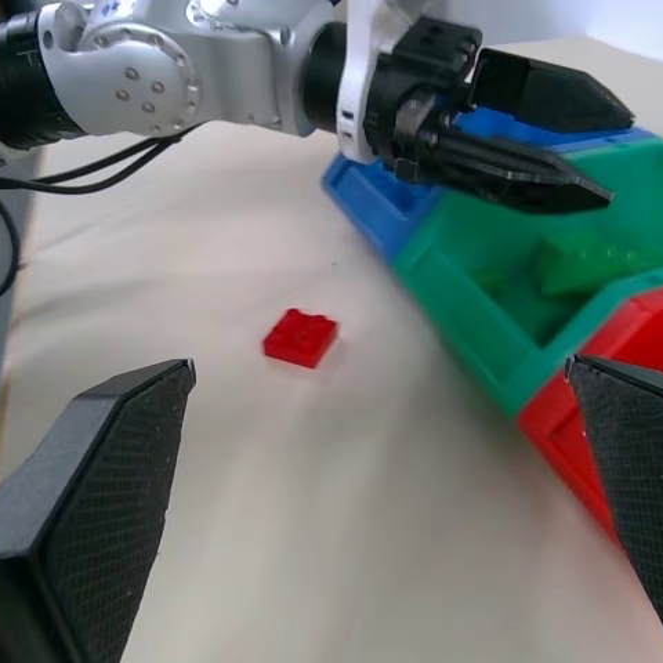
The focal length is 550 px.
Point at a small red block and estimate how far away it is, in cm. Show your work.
Position in the image: (303, 337)
Edge pixels: (272, 329), (332, 347)
Size in pixels = √((332 - 272)² + (347 - 329)²) = 63 px
Actual size ≈ 3.4 cm
Distance from the camera = focal length × actual size / size in pixels = 550 × 3.4 / 63 = 29.7 cm
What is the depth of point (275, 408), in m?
0.27
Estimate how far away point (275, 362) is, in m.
0.29
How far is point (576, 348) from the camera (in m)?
0.21
